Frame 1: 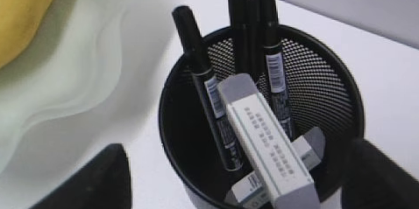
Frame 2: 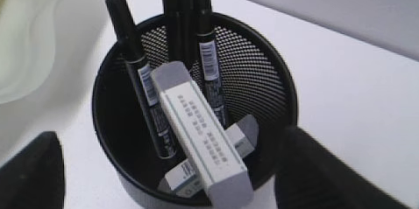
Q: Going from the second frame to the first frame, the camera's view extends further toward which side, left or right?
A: left
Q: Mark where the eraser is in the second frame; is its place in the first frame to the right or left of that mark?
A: right
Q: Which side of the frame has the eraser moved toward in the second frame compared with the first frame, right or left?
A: left
